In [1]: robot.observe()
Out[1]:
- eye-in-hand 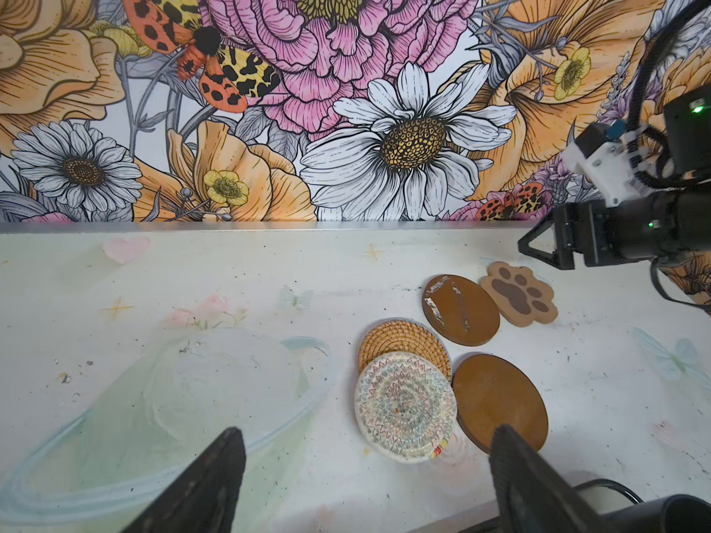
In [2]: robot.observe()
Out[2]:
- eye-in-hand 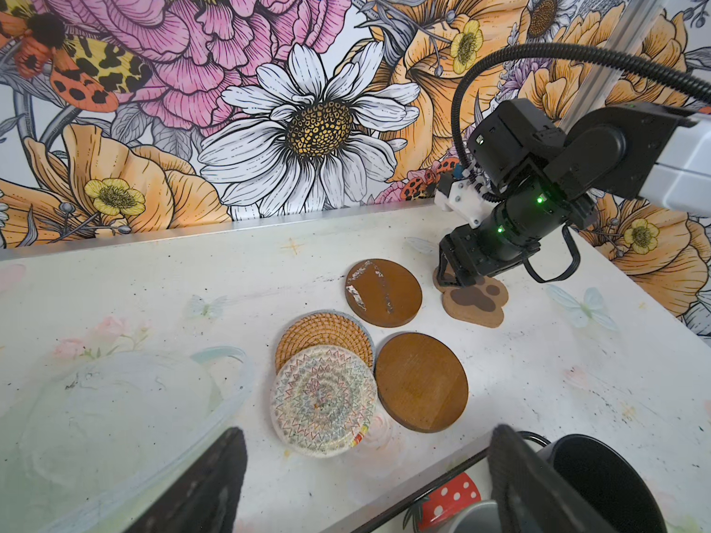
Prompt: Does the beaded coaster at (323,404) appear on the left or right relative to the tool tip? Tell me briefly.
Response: Easy: left.

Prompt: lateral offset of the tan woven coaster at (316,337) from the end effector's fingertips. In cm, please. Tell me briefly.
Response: Should be 5.9 cm left.

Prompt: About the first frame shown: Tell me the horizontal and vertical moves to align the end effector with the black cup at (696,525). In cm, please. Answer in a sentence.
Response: Move 24.7 cm right and 17.9 cm down to align with the black cup at (696,525).

